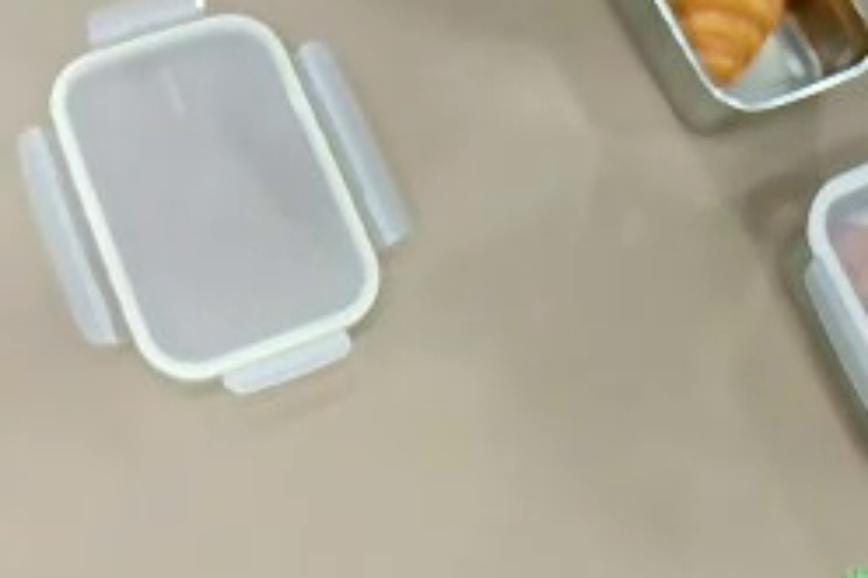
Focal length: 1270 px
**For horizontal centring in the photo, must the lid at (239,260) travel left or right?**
right

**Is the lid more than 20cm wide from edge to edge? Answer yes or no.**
no

